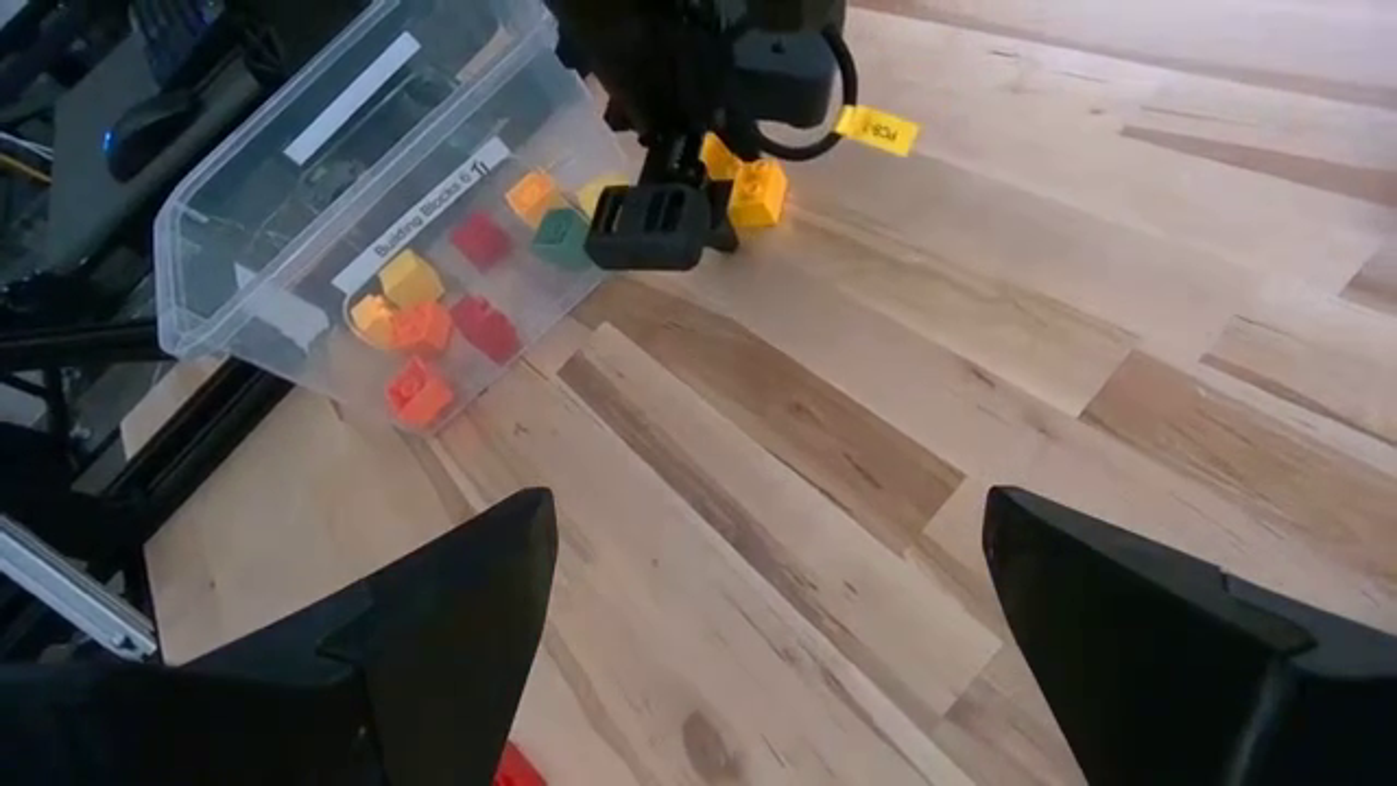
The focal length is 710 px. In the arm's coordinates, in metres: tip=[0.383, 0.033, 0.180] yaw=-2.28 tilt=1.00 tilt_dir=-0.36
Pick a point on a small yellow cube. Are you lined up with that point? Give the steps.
Small yellow cube: pixel (409, 282)
Going straight down, the gripper lands at: (987, 694)
Gap right in the image ≈ -0.232 m
Gap up in the image ≈ 0.199 m
Image right, in the arm's axes = (cos(yaw), sin(yaw)) = (cos(-2.28), sin(-2.28)) = (-0.651, -0.759)
Image up, in the arm's axes = (-sin(yaw), cos(yaw)) = (0.759, -0.651)
Move = gap right × image right + gap up × image up = -0.232 × (-0.651, -0.759) + 0.199 × (0.759, -0.651) = (0.302, 0.047) m
New position = tip + move = (0.383, 0.033) + (0.302, 0.047) = (0.685, 0.080) m
Distance to move = √(0.302² + 0.047²) = 0.306 m
Lined up (within 0.02 m)? 0.306 ≥ 0.02, so no
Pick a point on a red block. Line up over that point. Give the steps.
Red block: pixel (487, 328)
Going straight down, the gripper lands at: (987, 694)
Gap right in the image ≈ -0.235 m
Gap up in the image ≈ 0.211 m
Image right, in the arm's axes = (cos(yaw), sin(yaw)) = (cos(-2.28), sin(-2.28)) = (-0.651, -0.759)
Image up, in the arm's axes = (-sin(yaw), cos(yaw)) = (0.759, -0.651)
Move = gap right × image right + gap up × image up = -0.235 × (-0.651, -0.759) + 0.211 × (0.759, -0.651) = (0.313, 0.041) m
New position = tip + move = (0.383, 0.033) + (0.313, 0.041) = (0.696, 0.074) m
Distance to move = √(0.313² + 0.041²) = 0.316 m
Lined up before moving (within 0.02 m)? 0.316 ≥ 0.02, so no
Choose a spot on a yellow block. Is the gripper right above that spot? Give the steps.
Yellow block: pixel (372, 313)
Going straight down, the gripper lands at: (987, 694)
Gap right in the image ≈ -0.253 m
Gap up in the image ≈ 0.185 m
Image right, in the arm's axes = (cos(yaw), sin(yaw)) = (cos(-2.28), sin(-2.28)) = (-0.651, -0.759)
Image up, in the arm's axes = (-sin(yaw), cos(yaw)) = (0.759, -0.651)
Move = gap right × image right + gap up × image up = -0.253 × (-0.651, -0.759) + 0.185 × (0.759, -0.651) = (0.305, 0.072) m
New position = tip + move = (0.383, 0.033) + (0.305, 0.072) = (0.688, 0.105) m
Distance to move = √(0.305² + 0.072²) = 0.313 m
Lined up (within 0.02 m)? 0.313 ≥ 0.02, so no
